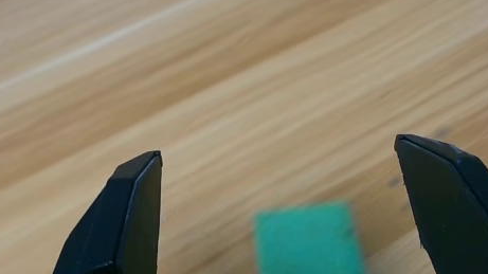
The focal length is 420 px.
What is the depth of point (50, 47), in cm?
31.1
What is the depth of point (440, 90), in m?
0.26
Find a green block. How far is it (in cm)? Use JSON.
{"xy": [309, 255], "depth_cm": 20.6}
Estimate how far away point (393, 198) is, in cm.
22.0
